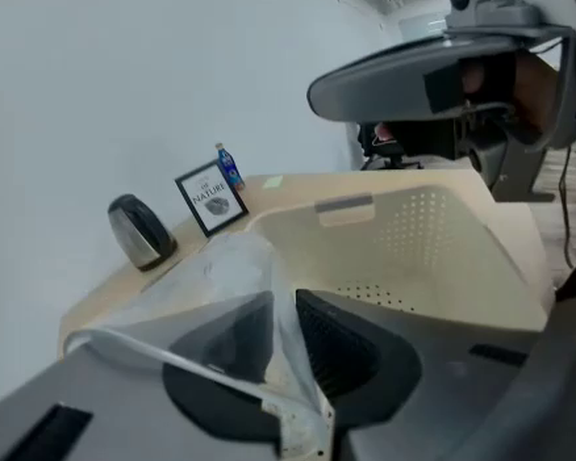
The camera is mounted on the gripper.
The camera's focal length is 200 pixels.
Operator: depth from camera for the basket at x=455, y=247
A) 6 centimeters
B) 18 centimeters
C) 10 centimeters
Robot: B
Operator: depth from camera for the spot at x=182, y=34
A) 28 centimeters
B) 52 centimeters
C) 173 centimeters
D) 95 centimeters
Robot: B
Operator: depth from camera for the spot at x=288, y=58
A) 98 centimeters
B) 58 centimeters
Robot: A
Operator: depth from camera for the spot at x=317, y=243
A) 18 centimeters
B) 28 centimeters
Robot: B
